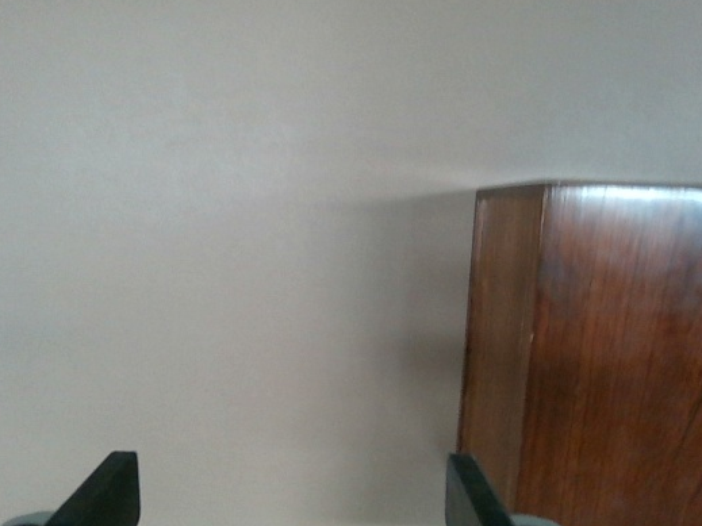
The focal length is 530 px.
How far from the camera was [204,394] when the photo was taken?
61.6cm

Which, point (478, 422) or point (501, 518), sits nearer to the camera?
point (501, 518)

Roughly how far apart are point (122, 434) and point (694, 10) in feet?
2.614

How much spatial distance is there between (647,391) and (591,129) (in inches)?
12.16

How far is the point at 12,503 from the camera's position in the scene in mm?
632

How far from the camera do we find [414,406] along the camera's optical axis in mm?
617

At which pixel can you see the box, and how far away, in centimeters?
(618, 386), 39.3 centimeters

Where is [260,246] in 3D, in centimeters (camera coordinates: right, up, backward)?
(-10.4, 1.8, -59.8)

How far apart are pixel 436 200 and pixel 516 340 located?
21.4cm

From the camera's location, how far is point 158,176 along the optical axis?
59.0 centimetres

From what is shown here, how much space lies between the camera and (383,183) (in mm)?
590

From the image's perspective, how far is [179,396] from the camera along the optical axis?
617 millimetres

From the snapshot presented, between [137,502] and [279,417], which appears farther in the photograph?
[279,417]

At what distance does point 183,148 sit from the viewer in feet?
1.923

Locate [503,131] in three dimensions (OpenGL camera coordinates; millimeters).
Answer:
(166, 142, -584)

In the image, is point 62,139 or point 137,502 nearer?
point 137,502

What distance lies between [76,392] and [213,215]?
278 mm

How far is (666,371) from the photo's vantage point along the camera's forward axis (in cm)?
39.2
